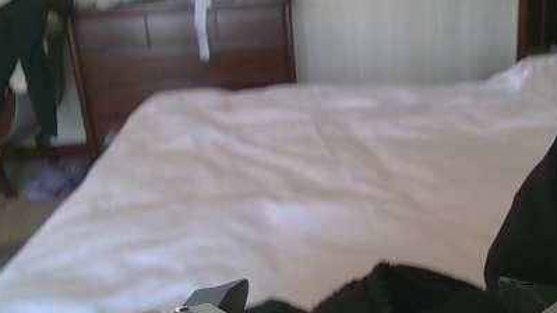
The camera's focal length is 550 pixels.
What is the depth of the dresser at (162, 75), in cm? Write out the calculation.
Real size ≈ 114.0 cm
Edges: (79, 82), (295, 65)
Size in pixels = √((295 - 79)² + (82 - 65)²) = 217 px
Distance = focal length × real size / size in pixels = 550 × 114.0 / 217 = 288.9 cm
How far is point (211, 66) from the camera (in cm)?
294.8
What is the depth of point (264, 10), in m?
2.92
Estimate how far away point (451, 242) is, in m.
0.62
